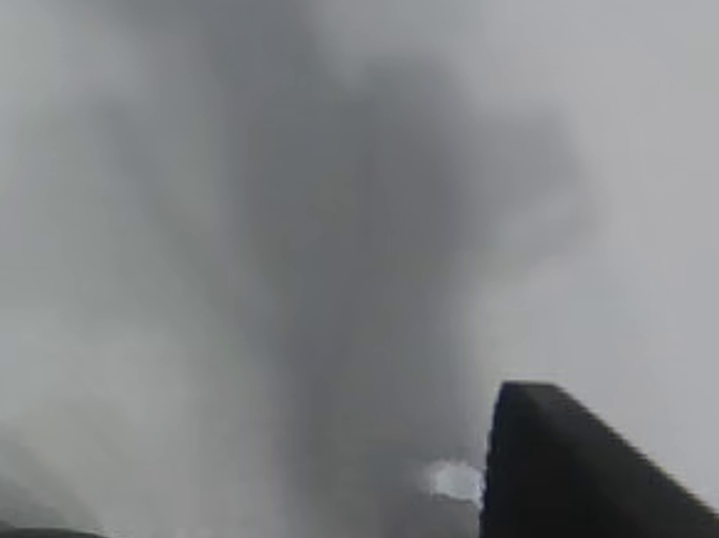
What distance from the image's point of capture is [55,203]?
1.141 feet

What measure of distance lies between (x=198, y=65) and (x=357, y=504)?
14.3 cm

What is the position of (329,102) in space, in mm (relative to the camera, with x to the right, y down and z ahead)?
(-9, -54, 392)

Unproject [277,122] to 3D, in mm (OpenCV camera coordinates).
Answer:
(-25, -46, 383)

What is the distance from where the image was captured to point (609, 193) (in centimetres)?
43.6

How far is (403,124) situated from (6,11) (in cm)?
13.4

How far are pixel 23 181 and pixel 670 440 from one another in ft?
0.769

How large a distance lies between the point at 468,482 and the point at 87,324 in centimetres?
13.2

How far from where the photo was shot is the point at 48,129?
1.145ft

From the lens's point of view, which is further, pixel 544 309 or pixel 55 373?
pixel 544 309

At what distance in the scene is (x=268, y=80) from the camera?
0.382 meters

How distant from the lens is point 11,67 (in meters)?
0.345

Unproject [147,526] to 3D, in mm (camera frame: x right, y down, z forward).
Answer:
(-61, 73, 351)

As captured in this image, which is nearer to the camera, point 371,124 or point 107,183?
point 107,183

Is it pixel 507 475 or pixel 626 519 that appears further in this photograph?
pixel 507 475

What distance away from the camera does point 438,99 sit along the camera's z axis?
0.410 metres

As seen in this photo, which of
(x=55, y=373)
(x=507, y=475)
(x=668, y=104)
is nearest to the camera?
(x=507, y=475)

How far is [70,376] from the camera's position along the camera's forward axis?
345mm

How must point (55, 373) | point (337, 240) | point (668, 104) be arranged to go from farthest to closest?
point (668, 104) → point (337, 240) → point (55, 373)

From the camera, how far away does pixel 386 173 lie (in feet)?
1.306

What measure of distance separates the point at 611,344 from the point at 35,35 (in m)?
0.217

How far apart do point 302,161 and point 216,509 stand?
109 millimetres

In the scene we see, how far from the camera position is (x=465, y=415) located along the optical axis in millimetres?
401
